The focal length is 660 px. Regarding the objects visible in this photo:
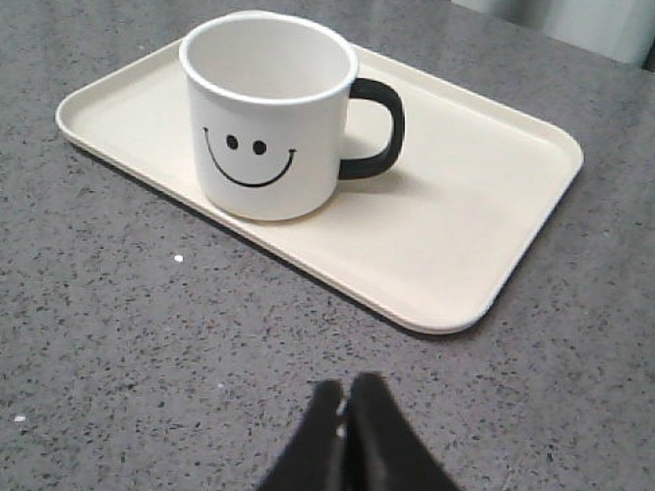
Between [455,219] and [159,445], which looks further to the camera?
[455,219]

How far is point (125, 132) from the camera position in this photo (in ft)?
1.446

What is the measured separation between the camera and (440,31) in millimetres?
585

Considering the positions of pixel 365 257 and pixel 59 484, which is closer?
pixel 59 484

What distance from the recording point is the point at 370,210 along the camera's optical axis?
0.405 metres

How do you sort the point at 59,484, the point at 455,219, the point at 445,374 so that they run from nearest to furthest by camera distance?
1. the point at 59,484
2. the point at 445,374
3. the point at 455,219

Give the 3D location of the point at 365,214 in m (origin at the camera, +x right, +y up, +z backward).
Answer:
(0.023, 0.019, -0.401)

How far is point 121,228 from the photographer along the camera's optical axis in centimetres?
38.1

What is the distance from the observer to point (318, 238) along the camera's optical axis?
38.4cm

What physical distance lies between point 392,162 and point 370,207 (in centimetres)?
3.2

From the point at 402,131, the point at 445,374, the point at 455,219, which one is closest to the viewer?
the point at 445,374

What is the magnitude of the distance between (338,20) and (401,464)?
549 millimetres

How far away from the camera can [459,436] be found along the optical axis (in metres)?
0.303

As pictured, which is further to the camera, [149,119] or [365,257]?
[149,119]

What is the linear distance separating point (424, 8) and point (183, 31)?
0.223 metres

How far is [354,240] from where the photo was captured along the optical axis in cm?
38.6

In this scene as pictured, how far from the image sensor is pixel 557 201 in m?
0.408

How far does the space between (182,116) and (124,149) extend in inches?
2.03

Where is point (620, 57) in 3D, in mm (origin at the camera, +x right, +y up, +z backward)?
(255, 164, -574)

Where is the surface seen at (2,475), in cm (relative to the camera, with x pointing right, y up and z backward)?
(-13.2, -9.4, -27.6)

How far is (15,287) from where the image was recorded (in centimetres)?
34.5

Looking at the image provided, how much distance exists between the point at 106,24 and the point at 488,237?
355 millimetres

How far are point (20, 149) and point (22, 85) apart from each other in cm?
7.4
